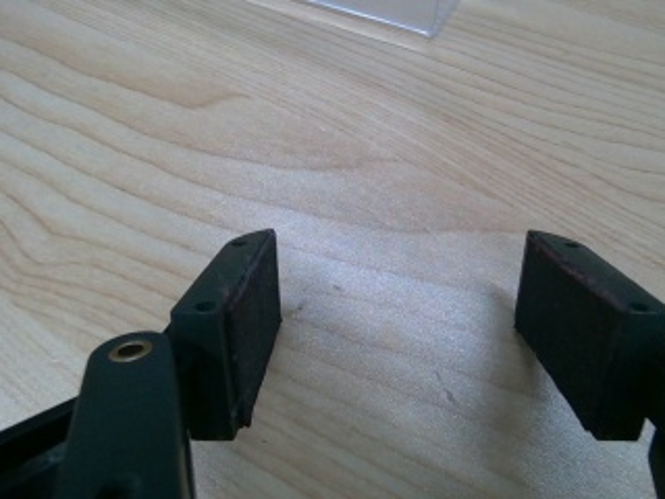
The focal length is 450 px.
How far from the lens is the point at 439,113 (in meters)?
0.139

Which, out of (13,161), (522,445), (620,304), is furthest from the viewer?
(13,161)

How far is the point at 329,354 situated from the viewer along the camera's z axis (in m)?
0.105

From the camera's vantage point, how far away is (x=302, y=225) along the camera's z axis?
12.1 cm

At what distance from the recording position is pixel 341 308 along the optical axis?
0.360 feet

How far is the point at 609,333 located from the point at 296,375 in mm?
65

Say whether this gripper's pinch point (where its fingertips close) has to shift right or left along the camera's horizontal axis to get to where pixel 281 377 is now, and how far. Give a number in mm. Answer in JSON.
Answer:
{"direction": "left", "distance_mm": 28}

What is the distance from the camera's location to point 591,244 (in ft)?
0.377

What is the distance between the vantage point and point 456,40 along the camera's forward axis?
15.5 centimetres

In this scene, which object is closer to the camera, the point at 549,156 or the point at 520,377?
the point at 520,377

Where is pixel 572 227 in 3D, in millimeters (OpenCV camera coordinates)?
(65, -6, 118)

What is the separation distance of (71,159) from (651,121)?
0.176 m

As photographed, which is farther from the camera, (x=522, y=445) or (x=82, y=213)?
(x=82, y=213)

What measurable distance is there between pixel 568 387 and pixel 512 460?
27 mm

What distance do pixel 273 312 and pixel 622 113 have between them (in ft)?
0.409

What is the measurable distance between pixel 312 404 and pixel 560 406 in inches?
2.14

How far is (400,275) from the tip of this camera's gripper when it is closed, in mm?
2

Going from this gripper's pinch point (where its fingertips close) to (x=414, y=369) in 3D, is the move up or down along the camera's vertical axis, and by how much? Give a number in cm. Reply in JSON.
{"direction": "down", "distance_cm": 2.1}

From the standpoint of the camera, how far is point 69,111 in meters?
0.145

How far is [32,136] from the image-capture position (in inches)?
5.53

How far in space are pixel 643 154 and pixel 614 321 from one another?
92mm

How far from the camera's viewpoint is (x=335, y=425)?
97mm

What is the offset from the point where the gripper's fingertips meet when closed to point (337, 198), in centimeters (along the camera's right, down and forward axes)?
(-1.5, -2.0, 1.4)

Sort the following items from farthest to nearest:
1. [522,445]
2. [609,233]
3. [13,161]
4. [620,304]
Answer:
[13,161]
[609,233]
[522,445]
[620,304]

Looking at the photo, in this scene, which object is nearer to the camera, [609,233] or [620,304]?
[620,304]

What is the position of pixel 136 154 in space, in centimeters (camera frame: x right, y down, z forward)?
(-5.7, -2.8, 13.5)

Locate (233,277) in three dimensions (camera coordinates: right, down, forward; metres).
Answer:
(-0.016, 0.005, 0.075)
